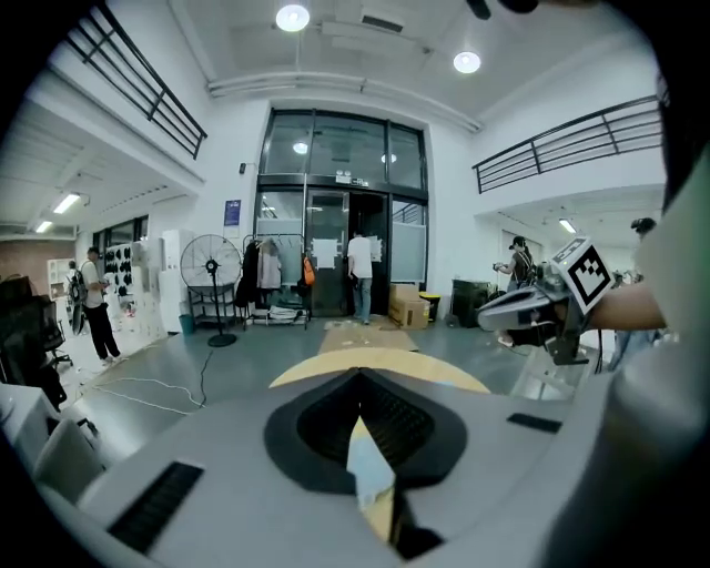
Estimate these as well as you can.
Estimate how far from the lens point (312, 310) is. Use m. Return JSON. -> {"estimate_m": 3.10}
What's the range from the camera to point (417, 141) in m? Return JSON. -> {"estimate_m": 3.16}
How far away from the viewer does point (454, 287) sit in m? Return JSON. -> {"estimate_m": 2.83}
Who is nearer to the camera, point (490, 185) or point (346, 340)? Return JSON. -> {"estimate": "point (346, 340)"}
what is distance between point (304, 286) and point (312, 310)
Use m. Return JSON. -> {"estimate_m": 0.70}
